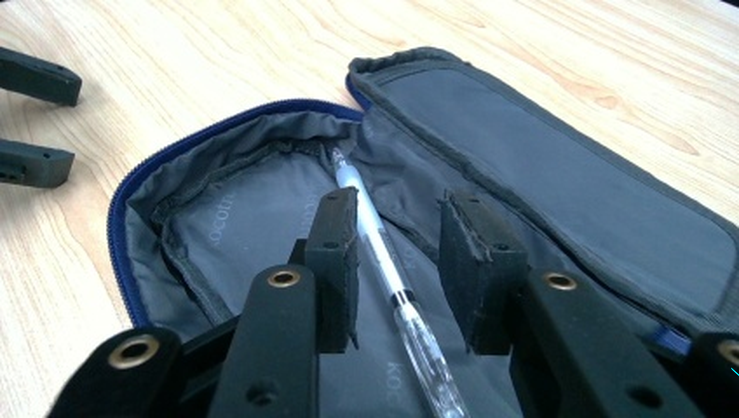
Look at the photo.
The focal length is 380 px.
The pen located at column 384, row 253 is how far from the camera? ~6.7 inches
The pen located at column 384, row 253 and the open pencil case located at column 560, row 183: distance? ~3.5 inches
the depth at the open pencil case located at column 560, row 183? ~6.9 inches
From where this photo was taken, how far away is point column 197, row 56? ~10.4 inches
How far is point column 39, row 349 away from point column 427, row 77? ~9.2 inches
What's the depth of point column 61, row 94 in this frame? ~9.0 inches
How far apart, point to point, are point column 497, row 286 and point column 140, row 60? ~11.4 inches
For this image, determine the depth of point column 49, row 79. ~8.7 inches
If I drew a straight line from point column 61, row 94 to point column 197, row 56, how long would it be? ~3.3 inches
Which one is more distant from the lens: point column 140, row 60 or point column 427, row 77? point column 140, row 60
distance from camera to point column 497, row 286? ~2.9 inches
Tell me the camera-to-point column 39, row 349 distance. ~6.3 inches
